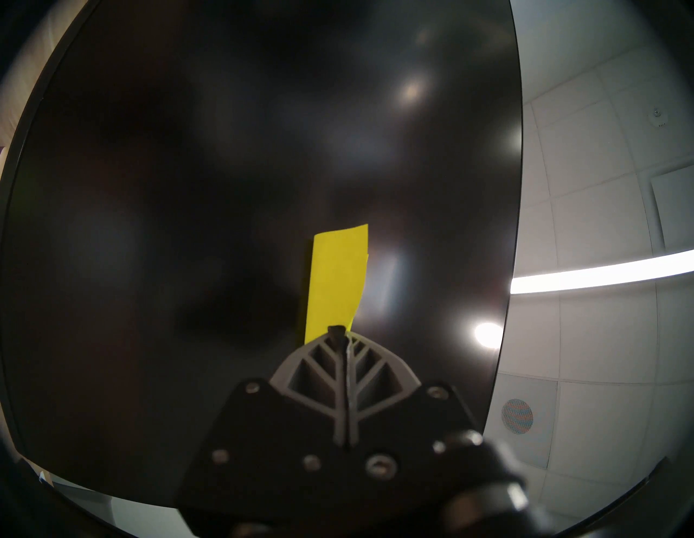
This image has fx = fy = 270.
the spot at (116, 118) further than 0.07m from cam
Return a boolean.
True

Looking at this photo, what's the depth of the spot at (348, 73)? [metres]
About 0.157m.

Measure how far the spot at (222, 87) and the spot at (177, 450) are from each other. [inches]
About 7.9in.

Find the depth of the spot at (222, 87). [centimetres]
About 13.1cm.

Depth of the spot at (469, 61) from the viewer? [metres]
About 0.195m.

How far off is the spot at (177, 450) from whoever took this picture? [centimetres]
About 12.2cm.

